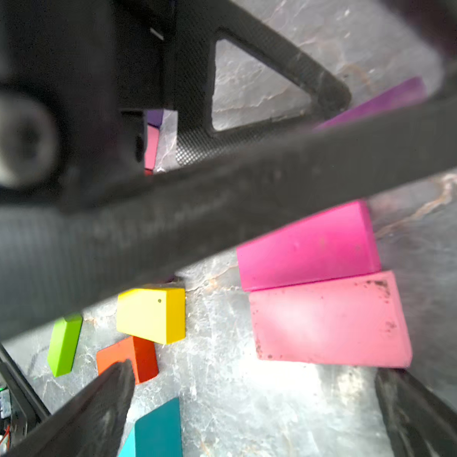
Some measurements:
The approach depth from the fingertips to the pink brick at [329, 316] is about 0.9 cm.
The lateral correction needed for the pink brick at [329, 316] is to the right.
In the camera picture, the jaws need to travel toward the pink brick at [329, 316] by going up.
